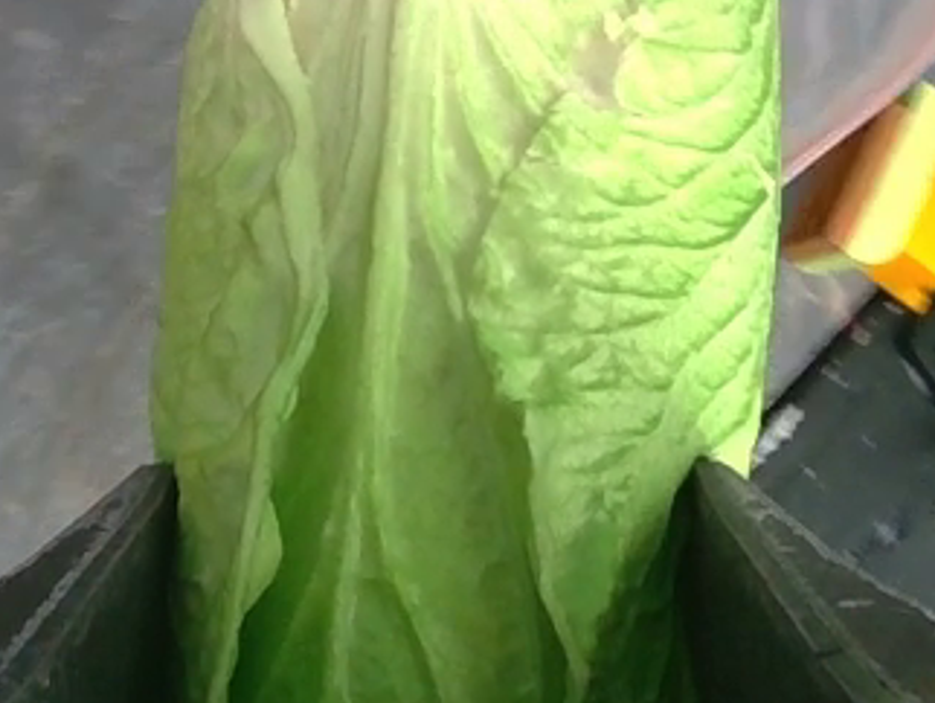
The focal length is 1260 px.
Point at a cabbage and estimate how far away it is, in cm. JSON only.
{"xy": [471, 300], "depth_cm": 12.8}
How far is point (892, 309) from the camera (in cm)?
49.1
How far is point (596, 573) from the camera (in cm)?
12.7
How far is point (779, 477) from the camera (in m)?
0.47
